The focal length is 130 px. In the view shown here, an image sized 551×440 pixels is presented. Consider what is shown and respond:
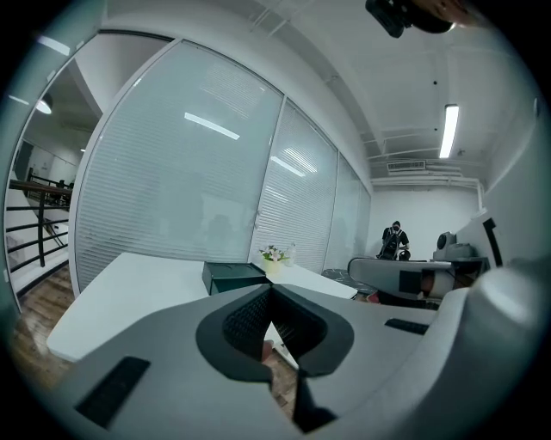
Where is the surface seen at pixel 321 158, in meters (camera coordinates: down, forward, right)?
(-0.758, 1.456, 0.565)

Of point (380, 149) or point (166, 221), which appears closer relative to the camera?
point (166, 221)

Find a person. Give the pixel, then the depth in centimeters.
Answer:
(395, 241), 207.0 centimeters

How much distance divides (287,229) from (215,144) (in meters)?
0.875

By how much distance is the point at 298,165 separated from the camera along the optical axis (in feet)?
3.935

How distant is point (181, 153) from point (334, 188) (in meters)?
1.734

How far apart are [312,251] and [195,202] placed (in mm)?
1256

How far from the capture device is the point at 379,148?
2481 millimetres

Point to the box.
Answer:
[234,278]

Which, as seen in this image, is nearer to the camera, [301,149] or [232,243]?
[232,243]

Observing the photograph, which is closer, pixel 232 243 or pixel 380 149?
pixel 232 243

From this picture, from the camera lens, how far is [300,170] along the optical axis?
1.218 meters

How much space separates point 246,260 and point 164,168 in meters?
0.794

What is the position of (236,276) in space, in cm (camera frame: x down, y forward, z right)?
(23.0, 49.3, -16.0)

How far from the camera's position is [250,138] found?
33.70 inches

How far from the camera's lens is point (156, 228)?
55.9cm

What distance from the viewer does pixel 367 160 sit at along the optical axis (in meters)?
2.816

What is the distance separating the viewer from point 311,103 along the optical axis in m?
1.311

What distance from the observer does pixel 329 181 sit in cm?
158.4
